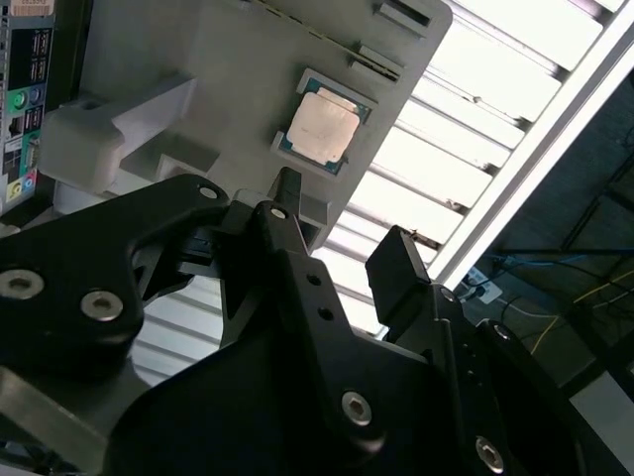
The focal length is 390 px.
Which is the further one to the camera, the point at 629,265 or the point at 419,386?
the point at 629,265

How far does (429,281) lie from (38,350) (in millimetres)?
105

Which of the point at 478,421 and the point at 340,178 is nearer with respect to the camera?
the point at 478,421

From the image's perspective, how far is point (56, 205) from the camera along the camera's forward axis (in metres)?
0.334

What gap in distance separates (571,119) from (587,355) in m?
1.652

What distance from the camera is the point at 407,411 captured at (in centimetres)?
7.4

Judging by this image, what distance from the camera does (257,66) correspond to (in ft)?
0.896

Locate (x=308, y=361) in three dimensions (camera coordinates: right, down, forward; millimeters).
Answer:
(-1, 21, 67)

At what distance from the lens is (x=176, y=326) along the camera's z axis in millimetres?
403

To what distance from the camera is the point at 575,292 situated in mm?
1365

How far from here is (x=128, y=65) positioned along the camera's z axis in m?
0.274

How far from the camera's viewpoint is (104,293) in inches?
2.55

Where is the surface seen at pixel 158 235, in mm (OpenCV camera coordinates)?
(-35, 0, 87)

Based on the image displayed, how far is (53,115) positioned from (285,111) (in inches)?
6.34

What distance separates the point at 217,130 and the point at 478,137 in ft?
0.658

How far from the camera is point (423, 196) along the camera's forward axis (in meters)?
0.326

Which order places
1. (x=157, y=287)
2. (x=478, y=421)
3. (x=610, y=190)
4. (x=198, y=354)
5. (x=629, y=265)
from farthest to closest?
(x=629, y=265) > (x=610, y=190) > (x=198, y=354) > (x=157, y=287) > (x=478, y=421)

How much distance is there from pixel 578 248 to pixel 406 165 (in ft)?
4.076

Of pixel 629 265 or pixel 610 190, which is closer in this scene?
pixel 610 190

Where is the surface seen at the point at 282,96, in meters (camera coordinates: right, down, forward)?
(-0.024, -0.100, 0.282)

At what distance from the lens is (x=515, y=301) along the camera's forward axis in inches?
55.62

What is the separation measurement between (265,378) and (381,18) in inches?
10.12

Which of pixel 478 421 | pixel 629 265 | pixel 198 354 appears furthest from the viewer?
pixel 629 265
